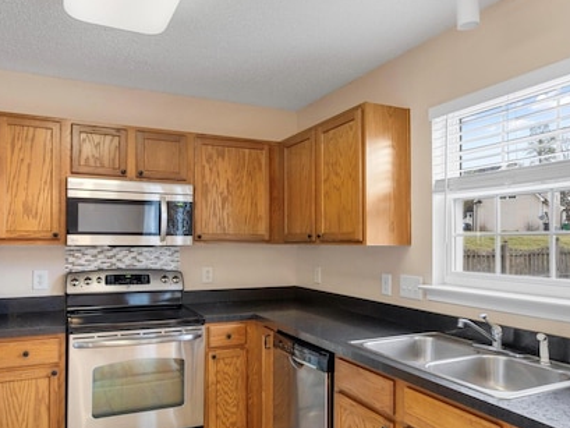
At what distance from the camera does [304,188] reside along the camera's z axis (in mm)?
3059

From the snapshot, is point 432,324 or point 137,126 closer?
point 432,324

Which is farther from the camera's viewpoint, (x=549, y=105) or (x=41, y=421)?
(x=41, y=421)

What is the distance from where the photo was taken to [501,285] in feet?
7.06

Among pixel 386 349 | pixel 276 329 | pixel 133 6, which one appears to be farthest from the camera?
pixel 276 329

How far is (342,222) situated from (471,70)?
1.01 meters

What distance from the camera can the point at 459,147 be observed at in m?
2.39

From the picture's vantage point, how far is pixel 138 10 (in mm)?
1816

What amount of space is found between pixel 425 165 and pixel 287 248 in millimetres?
1584

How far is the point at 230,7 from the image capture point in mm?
2176

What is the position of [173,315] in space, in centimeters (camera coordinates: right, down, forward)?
(-70, 64, 286)

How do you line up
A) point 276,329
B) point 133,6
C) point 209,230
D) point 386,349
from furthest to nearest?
point 209,230, point 276,329, point 386,349, point 133,6

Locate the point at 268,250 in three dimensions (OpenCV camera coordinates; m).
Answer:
(-0.13, 0.30, 3.71)

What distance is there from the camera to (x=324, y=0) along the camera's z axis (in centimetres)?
212

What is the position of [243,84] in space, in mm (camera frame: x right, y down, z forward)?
(-287, -882, 3223)

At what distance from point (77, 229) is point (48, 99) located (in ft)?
3.11

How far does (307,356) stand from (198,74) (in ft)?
6.22

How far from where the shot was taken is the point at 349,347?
2.00 meters

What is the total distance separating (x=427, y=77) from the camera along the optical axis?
252 cm

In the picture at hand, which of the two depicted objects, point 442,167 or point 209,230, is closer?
point 442,167

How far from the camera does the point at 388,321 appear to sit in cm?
269

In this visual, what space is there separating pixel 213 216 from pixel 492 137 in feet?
6.01

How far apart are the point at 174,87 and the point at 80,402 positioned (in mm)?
2107
